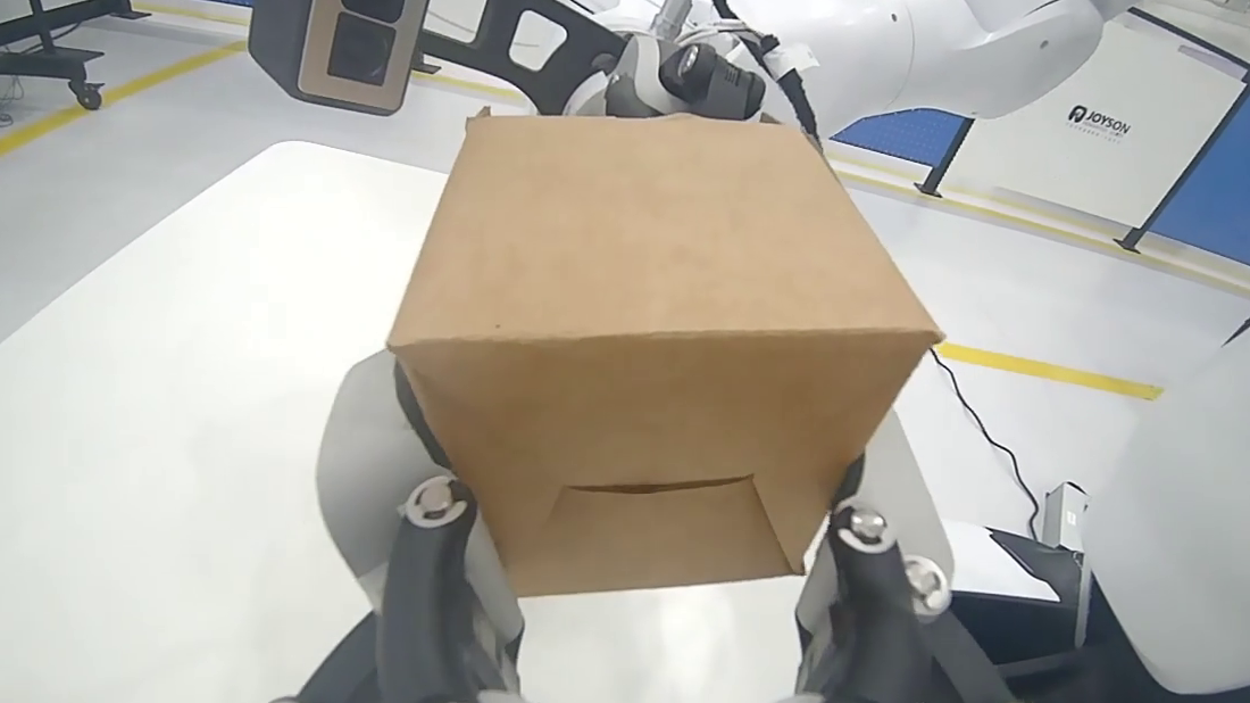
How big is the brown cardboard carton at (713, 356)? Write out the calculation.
Real size: about 7.9 cm
Edges: (394, 356), (923, 356)
Size in pixels = 923 - 394 = 529 px
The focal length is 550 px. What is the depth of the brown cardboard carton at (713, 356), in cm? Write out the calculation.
Distance from the camera = focal length * real size / size in pixels = 550 * 7.9 / 529 = 8.2 cm
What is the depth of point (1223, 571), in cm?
28.7
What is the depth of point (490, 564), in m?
0.089
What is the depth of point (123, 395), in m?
0.314
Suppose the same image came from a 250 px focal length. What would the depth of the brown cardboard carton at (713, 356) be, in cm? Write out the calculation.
Distance from the camera = focal length * real size / size in pixels = 250 * 7.9 / 529 = 3.7 cm
